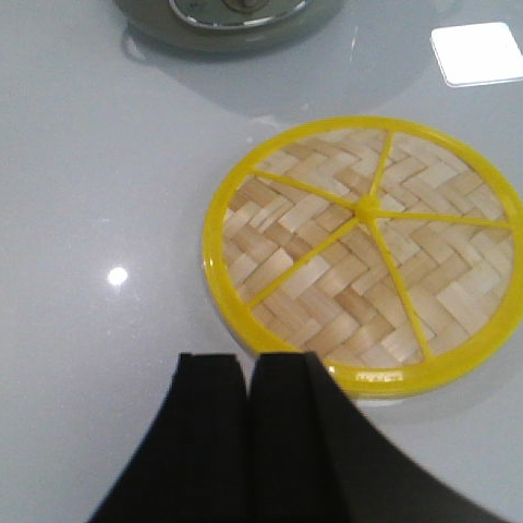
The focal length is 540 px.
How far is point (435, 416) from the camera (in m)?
0.32
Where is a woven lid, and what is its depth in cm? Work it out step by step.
Position in the image: (368, 244)
Opposite edges: (221, 186), (520, 317)
Size in pixels = √((520 - 221)² + (317 - 186)²) = 326 px
Physical size ≈ 21.5 cm
Depth = focal length · physical size / size in pixels = 540 · 21.5 / 326 = 35.6 cm
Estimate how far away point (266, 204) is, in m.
0.38
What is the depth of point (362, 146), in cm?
39.6
